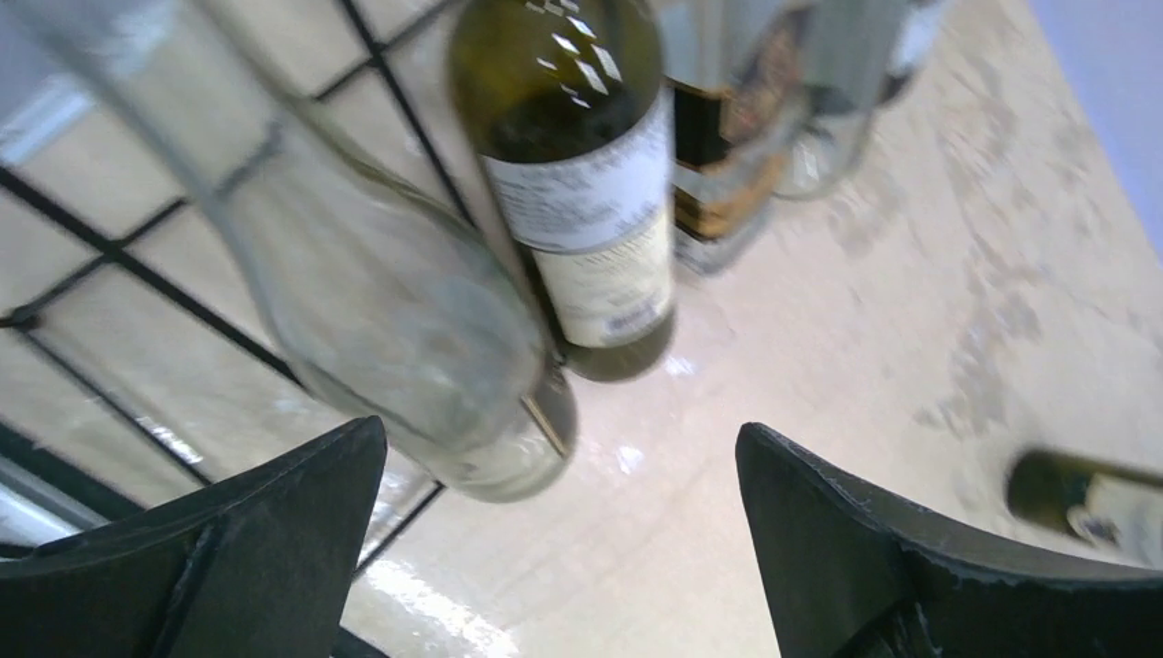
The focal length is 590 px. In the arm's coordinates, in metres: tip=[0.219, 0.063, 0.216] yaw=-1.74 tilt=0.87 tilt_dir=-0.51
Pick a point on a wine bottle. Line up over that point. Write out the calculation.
Wine bottle: pixel (733, 40)
Where the gripper would land: (489, 388)
Gap right in the picture ≈ 0.080 m
Gap up in the picture ≈ 0.129 m
Picture right, in the arm's axes = (cos(yaw), sin(yaw)) = (cos(-1.74), sin(-1.74)) = (-0.168, -0.986)
Picture up, in the arm's axes = (-sin(yaw), cos(yaw)) = (0.986, -0.168)
Move = gap right * picture right + gap up * picture up = 0.080 * (-0.168, -0.986) + 0.129 * (0.986, -0.168) = (0.114, -0.101) m
Target = tip + move = (0.219, 0.063) + (0.114, -0.101) = (0.333, -0.038) m
Length of the move = sqrt(0.114^2 + (-0.101)^2) = 0.152 m
Lined up to begin with (within 0.02 m)? 0.152 >= 0.02, so no
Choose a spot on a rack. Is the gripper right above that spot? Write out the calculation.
Rack: pixel (95, 494)
Where the gripper would land: (489, 388)
Gap right in the picture ≈ -0.164 m
Gap up in the picture ≈ -0.061 m
Picture right, in the arm's axes = (cos(yaw), sin(yaw)) = (cos(-1.74), sin(-1.74)) = (-0.168, -0.986)
Picture up, in the arm's axes = (-sin(yaw), cos(yaw)) = (0.986, -0.168)
Move = gap right * picture right + gap up * picture up = -0.164 * (-0.168, -0.986) + (-0.061) * (0.986, -0.168) = (-0.033, 0.172) m
Target = tip + move = (0.219, 0.063) + (-0.033, 0.172) = (0.186, 0.235) m
Length of the move = sqrt((-0.033)^2 + 0.172^2) = 0.175 m
Lined up (within 0.02 m)? 0.175 >= 0.02, so no
